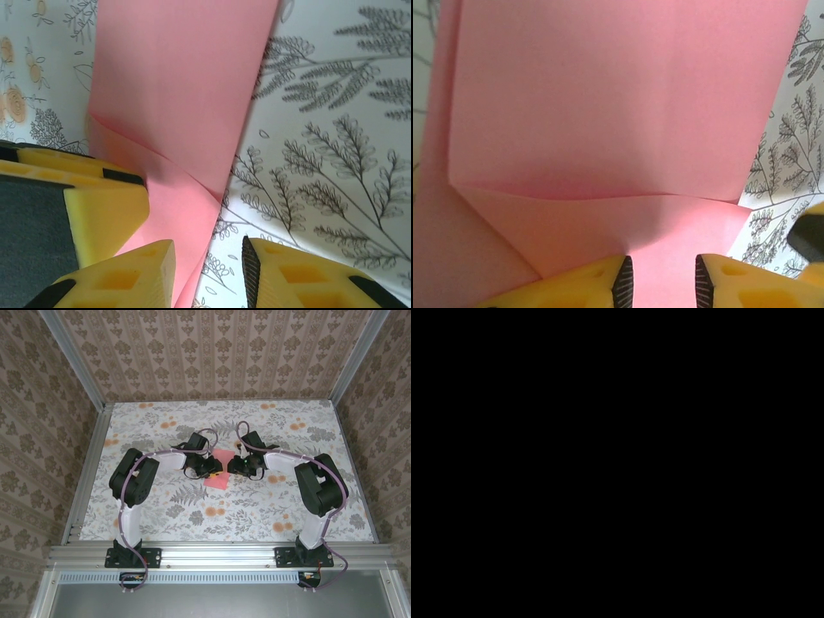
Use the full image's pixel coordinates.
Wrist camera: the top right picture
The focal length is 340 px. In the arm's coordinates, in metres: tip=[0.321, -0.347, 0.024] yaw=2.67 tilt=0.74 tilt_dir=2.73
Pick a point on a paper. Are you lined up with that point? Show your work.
Paper: at (627, 68)
Where the gripper would land if lowered vertically: (647, 256)
Gap right in the picture ≈ -0.004 m
Gap up in the picture ≈ 0.055 m
Picture right, in the arm's axes = (cos(yaw), sin(yaw)) = (cos(2.67), sin(2.67)) = (-0.891, 0.454)
Picture up, in the arm's axes = (-sin(yaw), cos(yaw)) = (-0.454, -0.891)
Move = gap right × picture right + gap up × picture up = -0.004 × (-0.891, 0.454) + 0.055 × (-0.454, -0.891) = (-0.021, -0.051) m
Target = tip + move = (0.321, -0.347) + (-0.021, -0.051) = (0.300, -0.398) m
Length of the move = √((-0.021)² + (-0.051)²) = 0.055 m
Lined up (within 0.02 m)? 0.055 ≥ 0.02, so no
